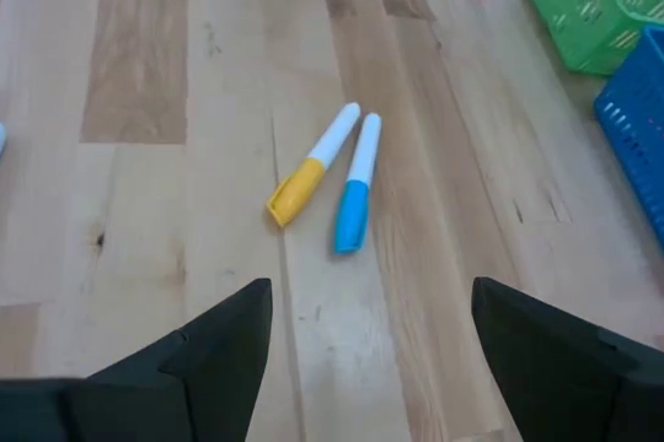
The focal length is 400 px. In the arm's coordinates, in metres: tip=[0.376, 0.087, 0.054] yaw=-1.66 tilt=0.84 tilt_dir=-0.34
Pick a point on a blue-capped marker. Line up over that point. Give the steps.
Blue-capped marker: pixel (353, 208)
Where the gripper would land: (316, 335)
Error right in the image ≈ 0.015 m
Error up in the image ≈ 0.059 m
Image right, in the arm's axes = (cos(yaw), sin(yaw)) = (cos(-1.66), sin(-1.66)) = (-0.089, -0.996)
Image up, in the arm's axes = (-sin(yaw), cos(yaw)) = (0.996, -0.089)
Move = error right × image right + error up × image up = 0.015 × (-0.089, -0.996) + 0.059 × (0.996, -0.089) = (0.057, -0.020) m
Target = tip + move = (0.376, 0.087) + (0.057, -0.020) = (0.433, 0.067) m
Distance to move = √(0.057² + (-0.020)²) = 0.060 m
Lined up before the move (within 0.02 m)? 0.060 ≥ 0.02, so no
